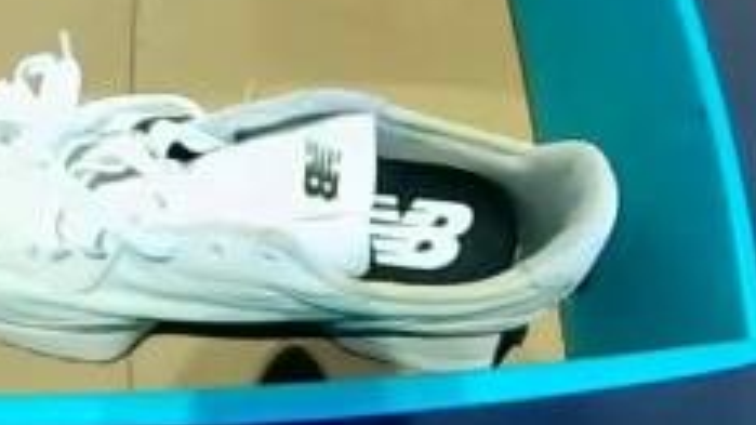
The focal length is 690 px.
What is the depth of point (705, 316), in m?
0.224
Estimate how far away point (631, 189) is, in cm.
27.0
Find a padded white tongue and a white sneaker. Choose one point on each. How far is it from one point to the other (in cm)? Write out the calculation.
Padded white tongue: pixel (303, 180), depth ≈ 20.9 cm
White sneaker: pixel (73, 225), depth ≈ 21.2 cm
Offset in the image plane ≈ 7.7 cm
Depth offset = 21.2 - 20.9 = 0.3 cm
Total distance = √(offset in the image plane² + depth offset²) = √(7.7² + 0.3²) = 7.7 cm
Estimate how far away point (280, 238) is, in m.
0.199
